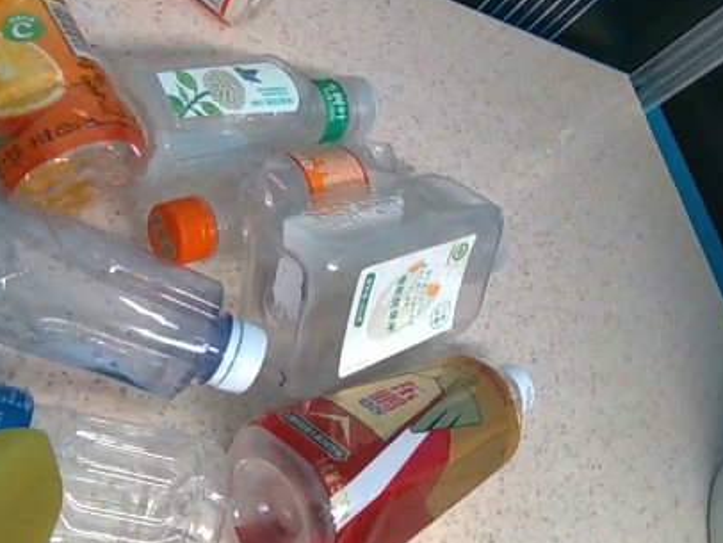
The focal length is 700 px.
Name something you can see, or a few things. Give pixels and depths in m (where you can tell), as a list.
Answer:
- orange juice bottle (0, 38): 0.285 m
- long clear bottle (18, 271)
- squat clear bottle (390, 296)

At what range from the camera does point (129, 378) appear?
0.292 m

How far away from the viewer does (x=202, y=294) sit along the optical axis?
0.296 metres

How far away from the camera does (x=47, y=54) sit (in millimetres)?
288

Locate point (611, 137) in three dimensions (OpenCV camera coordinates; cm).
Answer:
(25.7, -13.7, 69.3)

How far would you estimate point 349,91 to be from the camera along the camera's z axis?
1.345 ft

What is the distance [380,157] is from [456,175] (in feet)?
0.469

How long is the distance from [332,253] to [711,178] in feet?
2.084

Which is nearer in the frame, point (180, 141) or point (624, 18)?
point (180, 141)

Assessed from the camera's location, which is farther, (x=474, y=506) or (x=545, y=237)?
(x=545, y=237)

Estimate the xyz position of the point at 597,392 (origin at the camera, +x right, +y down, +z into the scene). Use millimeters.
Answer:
(171, 87, 503)

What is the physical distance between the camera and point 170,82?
32.3 cm

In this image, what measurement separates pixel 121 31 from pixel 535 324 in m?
0.332

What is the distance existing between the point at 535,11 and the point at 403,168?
0.392 m

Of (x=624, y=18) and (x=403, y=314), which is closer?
(x=403, y=314)

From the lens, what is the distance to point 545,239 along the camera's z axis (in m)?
0.546

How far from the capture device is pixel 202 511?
26.4 cm

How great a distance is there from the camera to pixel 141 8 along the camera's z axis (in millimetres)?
409
